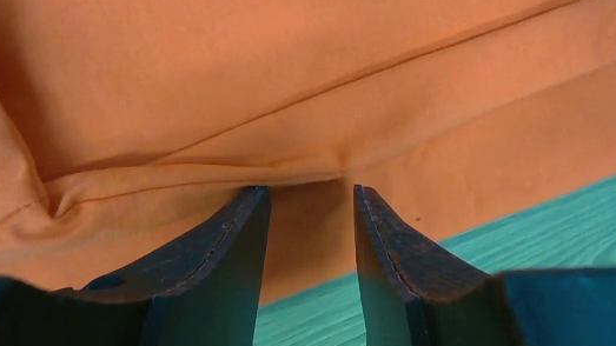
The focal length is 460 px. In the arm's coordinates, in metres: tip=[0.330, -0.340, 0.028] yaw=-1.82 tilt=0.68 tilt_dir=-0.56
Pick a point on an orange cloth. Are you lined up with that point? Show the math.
Orange cloth: pixel (457, 34)
Where the gripper would land if lowered straight down: (307, 189)
Offset right in the picture ≈ 0.052 m
Offset up in the picture ≈ 0.049 m
Picture right, in the arm's axes = (cos(yaw), sin(yaw)) = (cos(-1.82), sin(-1.82)) = (-0.247, -0.969)
Picture up, in the arm's axes = (-sin(yaw), cos(yaw)) = (0.969, -0.247)
Move = offset right × picture right + offset up × picture up = 0.052 × (-0.247, -0.969) + 0.049 × (0.969, -0.247) = (0.035, -0.062) m
Goal = tip + move = (0.330, -0.340) + (0.035, -0.062) = (0.365, -0.402) m
Distance to move = √(0.035² + (-0.062)²) = 0.071 m
Lined up (within 0.02 m)? 0.071 ≥ 0.02, so no
